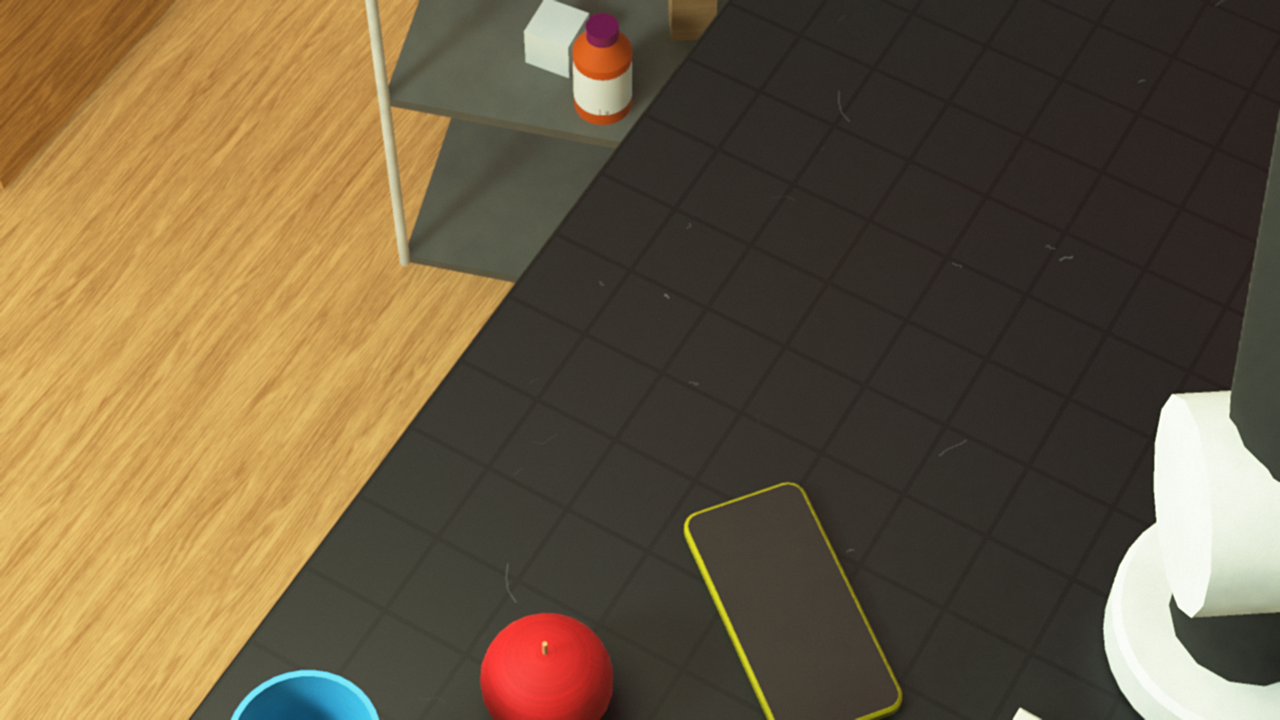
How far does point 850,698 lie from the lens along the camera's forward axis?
134.6cm

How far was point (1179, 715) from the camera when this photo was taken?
131.6cm

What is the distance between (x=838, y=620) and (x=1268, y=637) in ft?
0.75

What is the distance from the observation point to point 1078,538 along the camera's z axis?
1.41 meters

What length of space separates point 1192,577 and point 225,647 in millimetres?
1332

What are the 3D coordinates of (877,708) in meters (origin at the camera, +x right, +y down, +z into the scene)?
(0.125, 0.183, 1.343)

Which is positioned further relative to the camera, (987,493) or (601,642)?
(987,493)

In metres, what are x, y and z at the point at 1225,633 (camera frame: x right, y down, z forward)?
(0.296, 0.138, 1.290)

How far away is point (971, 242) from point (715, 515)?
0.24 meters

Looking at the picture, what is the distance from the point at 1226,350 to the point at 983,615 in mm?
229

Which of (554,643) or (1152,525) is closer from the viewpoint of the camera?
(554,643)

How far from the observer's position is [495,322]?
4.863 ft

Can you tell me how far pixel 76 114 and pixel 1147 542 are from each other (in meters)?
1.64

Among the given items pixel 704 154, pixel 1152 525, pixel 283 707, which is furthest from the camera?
pixel 704 154

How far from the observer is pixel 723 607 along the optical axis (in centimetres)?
137.5

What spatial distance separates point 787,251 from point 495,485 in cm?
23.1

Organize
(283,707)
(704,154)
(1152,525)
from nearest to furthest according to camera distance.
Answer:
(283,707) → (1152,525) → (704,154)

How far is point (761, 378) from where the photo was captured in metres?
1.46

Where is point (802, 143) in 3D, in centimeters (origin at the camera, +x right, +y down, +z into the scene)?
(9.9, -13.2, 155.3)

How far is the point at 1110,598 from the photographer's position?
53.68 inches

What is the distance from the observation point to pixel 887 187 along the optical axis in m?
1.54

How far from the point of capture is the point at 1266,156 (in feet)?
5.08
